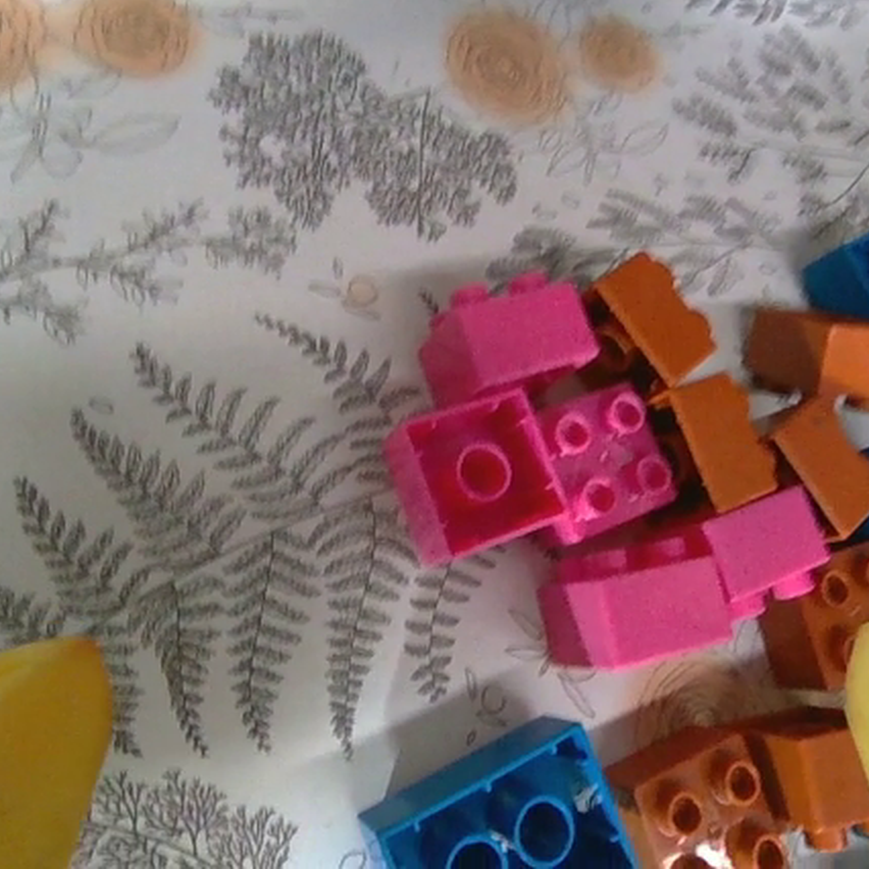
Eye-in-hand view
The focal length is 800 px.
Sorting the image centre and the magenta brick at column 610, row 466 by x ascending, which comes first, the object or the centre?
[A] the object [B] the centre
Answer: B
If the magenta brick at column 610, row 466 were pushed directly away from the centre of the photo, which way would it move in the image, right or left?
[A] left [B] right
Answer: B
